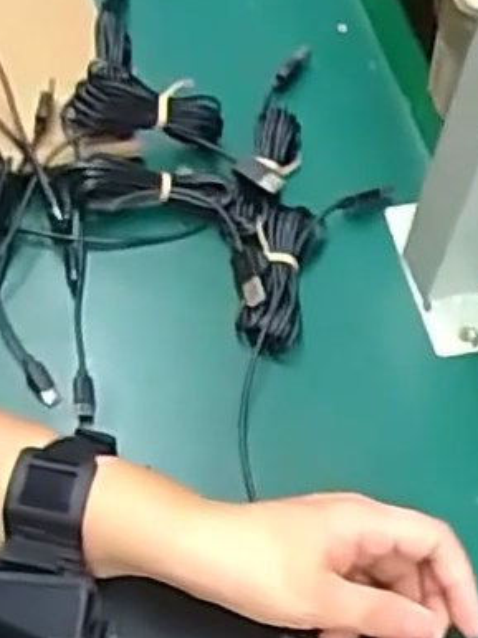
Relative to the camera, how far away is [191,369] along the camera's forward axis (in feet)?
1.82

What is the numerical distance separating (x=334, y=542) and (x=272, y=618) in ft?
0.14

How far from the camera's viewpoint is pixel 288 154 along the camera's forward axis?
0.61 m

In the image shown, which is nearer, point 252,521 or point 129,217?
point 252,521

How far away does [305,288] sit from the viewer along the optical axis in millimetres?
576

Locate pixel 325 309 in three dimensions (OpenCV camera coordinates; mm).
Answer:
(48, -5, 569)

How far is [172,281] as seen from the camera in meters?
0.58

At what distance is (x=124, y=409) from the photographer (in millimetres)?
538

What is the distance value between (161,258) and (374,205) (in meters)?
0.13

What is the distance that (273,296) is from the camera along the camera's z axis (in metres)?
0.55

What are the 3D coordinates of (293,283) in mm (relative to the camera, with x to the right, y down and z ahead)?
(30, -19, 560)

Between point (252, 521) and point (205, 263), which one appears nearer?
point (252, 521)

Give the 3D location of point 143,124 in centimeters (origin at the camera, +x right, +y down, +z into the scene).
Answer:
(-5.5, -11.1, 59.2)

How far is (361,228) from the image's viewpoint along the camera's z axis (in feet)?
1.94

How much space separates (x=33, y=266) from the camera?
567 millimetres

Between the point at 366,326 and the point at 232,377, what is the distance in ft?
0.26

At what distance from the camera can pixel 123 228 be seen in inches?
22.98

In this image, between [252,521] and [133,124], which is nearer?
[252,521]

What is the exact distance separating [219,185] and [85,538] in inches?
9.10

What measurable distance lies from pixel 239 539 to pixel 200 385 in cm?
14.0

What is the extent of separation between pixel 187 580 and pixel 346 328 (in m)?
0.19
